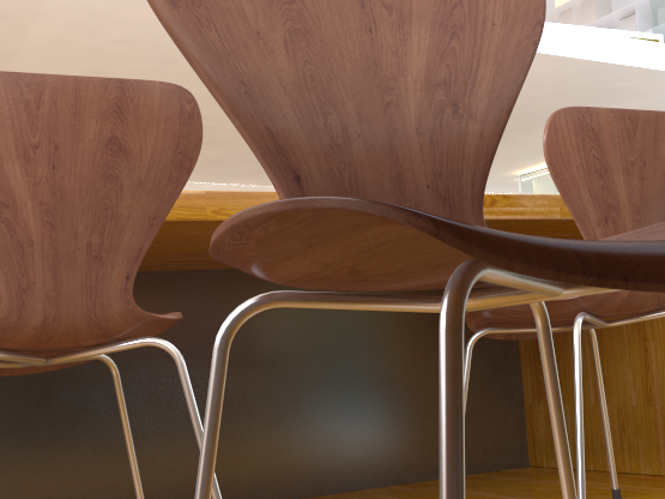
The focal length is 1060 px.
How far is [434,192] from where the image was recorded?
34.2 inches

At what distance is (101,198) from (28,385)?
1046 millimetres

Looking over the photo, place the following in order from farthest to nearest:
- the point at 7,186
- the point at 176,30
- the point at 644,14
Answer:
the point at 644,14 > the point at 7,186 > the point at 176,30

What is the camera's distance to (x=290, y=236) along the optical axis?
0.61m

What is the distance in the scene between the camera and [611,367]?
258 cm

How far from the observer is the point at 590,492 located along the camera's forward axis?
7.39 ft

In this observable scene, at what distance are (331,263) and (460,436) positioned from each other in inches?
6.6

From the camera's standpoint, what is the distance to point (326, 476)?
8.38ft

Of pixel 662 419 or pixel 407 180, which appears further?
pixel 662 419

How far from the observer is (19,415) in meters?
2.23

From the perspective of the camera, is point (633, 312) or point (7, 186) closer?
point (7, 186)

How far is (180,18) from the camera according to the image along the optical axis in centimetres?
80

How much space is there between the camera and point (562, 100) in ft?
29.6

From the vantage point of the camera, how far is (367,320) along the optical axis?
267cm

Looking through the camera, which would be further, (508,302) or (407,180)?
(407,180)

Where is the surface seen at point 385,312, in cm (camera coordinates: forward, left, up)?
(270, -13, -16)

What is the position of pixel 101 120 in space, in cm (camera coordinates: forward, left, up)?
(133, 29, 16)

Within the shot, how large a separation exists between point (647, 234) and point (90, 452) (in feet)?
5.60

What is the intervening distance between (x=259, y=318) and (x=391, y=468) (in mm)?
515

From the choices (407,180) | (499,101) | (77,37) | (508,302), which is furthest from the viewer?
(77,37)

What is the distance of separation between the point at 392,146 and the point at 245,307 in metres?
0.19

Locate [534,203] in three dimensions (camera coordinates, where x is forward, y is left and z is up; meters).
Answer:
(2.04, -0.38, 0.09)

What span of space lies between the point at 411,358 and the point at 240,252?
208 cm
